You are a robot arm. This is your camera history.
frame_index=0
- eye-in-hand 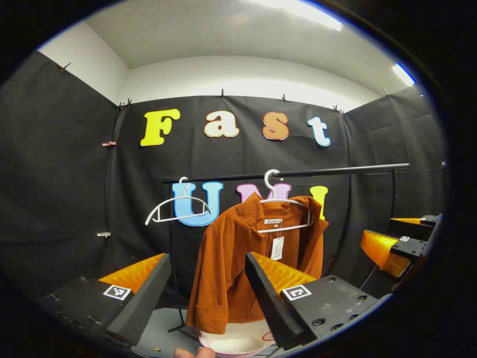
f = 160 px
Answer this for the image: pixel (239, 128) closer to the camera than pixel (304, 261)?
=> Nope.
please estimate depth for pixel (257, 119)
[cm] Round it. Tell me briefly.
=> 108cm, roughly.
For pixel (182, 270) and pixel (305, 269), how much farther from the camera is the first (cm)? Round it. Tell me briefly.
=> 48cm more distance.
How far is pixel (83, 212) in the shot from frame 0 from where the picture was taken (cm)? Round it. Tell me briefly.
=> The camera is 56cm from pixel (83, 212) in the shot from frame 0.
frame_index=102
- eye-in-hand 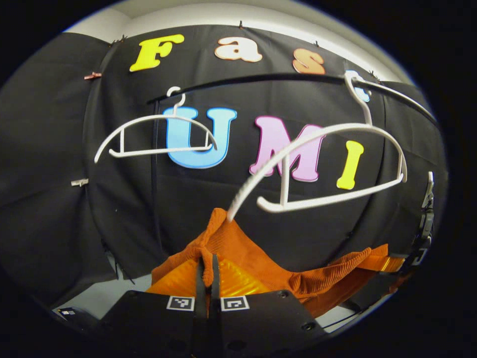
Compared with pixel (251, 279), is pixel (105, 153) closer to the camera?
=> Nope.
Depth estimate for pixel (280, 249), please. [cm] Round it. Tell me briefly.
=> I'd estimate 80cm.
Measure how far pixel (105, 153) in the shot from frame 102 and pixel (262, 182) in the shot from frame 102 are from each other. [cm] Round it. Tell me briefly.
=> It comes to 79cm.
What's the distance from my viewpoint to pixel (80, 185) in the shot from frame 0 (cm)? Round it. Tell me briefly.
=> That's 56cm.
